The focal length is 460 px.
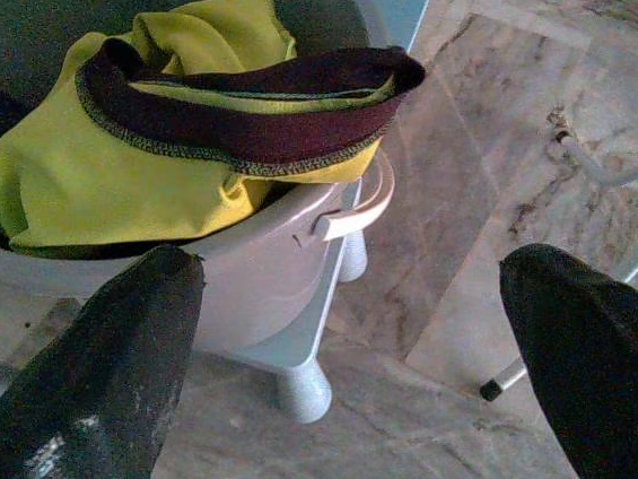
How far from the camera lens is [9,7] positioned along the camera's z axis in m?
0.352

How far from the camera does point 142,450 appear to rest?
0.070m

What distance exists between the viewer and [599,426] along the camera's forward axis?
0.070 metres

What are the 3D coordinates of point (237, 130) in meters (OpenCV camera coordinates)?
(-0.035, -0.047, 0.195)

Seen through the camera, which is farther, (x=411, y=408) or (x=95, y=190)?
(x=411, y=408)

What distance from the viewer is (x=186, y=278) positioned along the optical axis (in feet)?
0.302

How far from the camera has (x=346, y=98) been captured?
0.190 meters

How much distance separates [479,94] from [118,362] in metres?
1.128

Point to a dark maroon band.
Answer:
(242, 124)

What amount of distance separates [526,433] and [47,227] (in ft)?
2.475

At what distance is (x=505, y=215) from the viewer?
2.971ft

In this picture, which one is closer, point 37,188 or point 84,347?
point 84,347

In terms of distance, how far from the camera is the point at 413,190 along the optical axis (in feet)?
3.064

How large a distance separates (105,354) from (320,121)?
0.146m

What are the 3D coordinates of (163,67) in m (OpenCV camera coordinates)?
(-0.100, -0.111, 0.289)

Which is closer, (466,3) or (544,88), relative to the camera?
(544,88)

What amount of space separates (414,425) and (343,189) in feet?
1.981

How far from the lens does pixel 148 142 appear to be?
0.731ft
